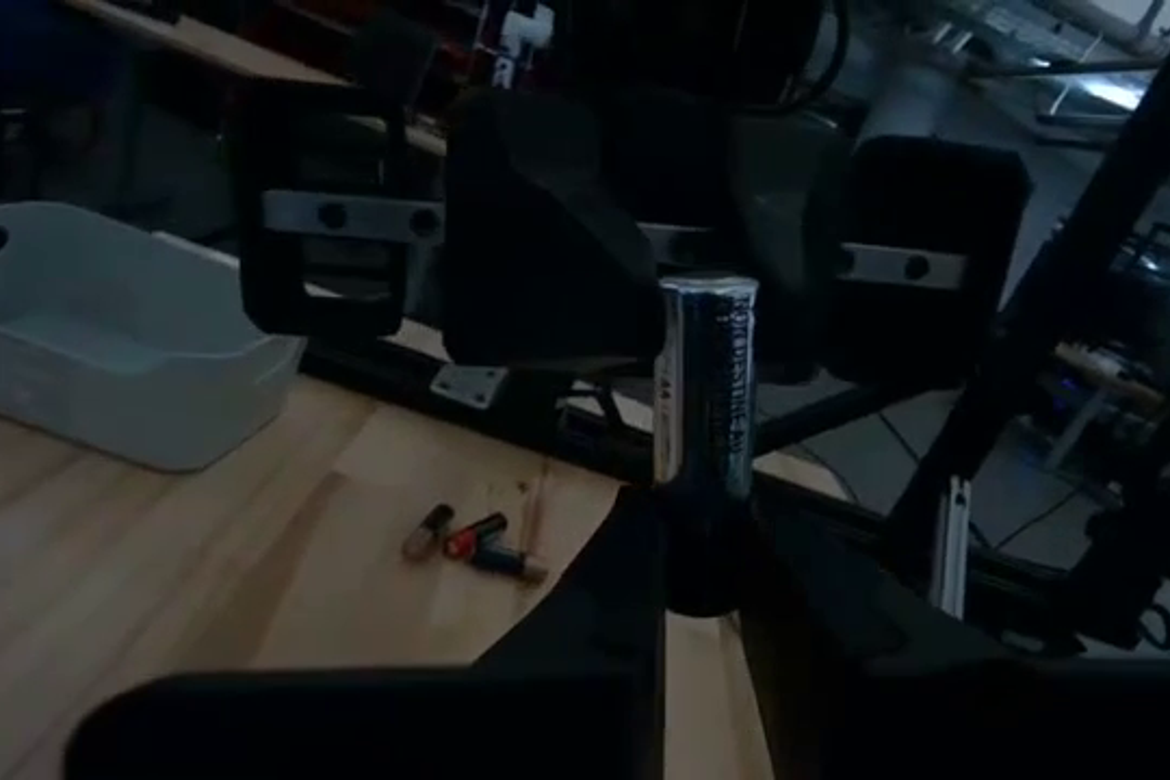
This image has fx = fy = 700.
How far is the silver-grey battery at 707,382 from me, looking through this camera?
about 4 inches
Measure longest side of the silver-grey battery at 707,382.
about 2 inches
How about the silver-grey battery at 707,382, does it exceed 1 inch across?
nope
